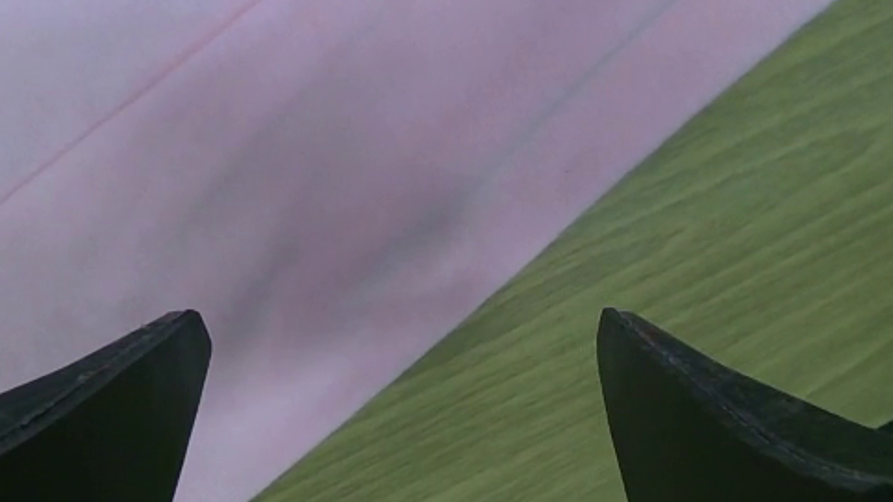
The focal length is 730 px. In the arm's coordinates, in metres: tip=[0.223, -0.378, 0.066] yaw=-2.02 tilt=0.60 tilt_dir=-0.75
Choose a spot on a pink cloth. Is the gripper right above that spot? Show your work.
Pink cloth: pixel (278, 63)
Going straight down, the gripper lands at: (371, 250)
Offset right in the image ≈ -0.022 m
Offset up in the image ≈ 0.050 m
Image right, in the arm's axes = (cos(yaw), sin(yaw)) = (cos(-2.02), sin(-2.02)) = (-0.434, -0.901)
Image up, in the arm's axes = (-sin(yaw), cos(yaw)) = (0.901, -0.434)
Move = offset right × image right + offset up × image up = -0.022 × (-0.434, -0.901) + 0.050 × (0.901, -0.434) = (0.055, -0.002) m
Goal = tip + move = (0.223, -0.378) + (0.055, -0.002) = (0.278, -0.380) m
Length of the move = √(0.055² + (-0.002)²) = 0.055 m
Lined up (within 0.02 m)? 0.055 ≥ 0.02, so no
